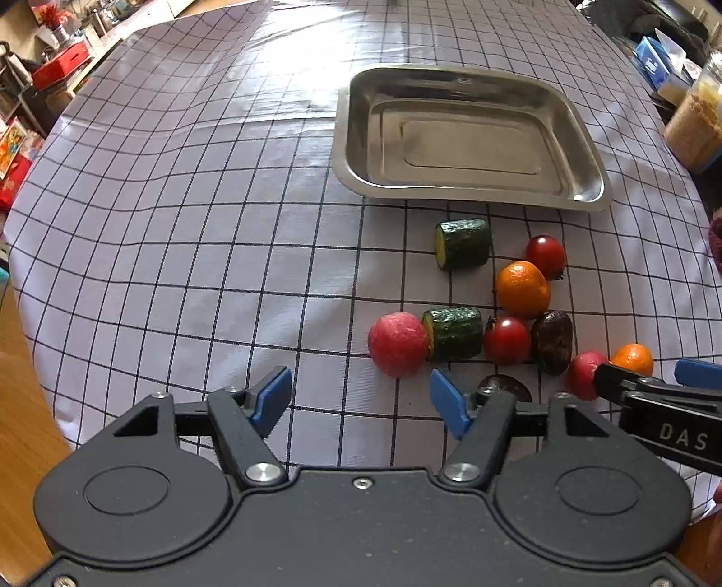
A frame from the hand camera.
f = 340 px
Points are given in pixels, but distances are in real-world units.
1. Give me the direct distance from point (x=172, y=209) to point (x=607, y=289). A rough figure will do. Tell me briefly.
Looks like 414 millimeters.
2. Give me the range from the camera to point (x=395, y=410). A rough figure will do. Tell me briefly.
Estimated at 220 millimeters.
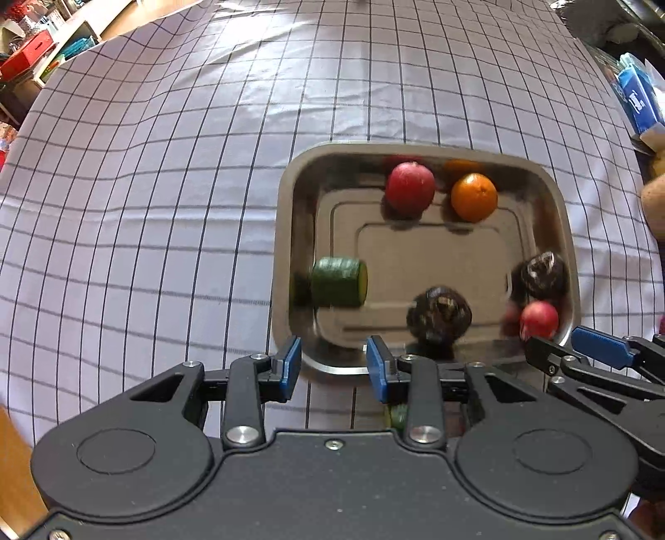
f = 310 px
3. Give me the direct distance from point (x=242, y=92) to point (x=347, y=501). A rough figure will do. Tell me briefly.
Looks like 370 millimeters.
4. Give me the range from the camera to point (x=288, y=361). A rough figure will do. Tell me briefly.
Estimated at 115 millimeters.
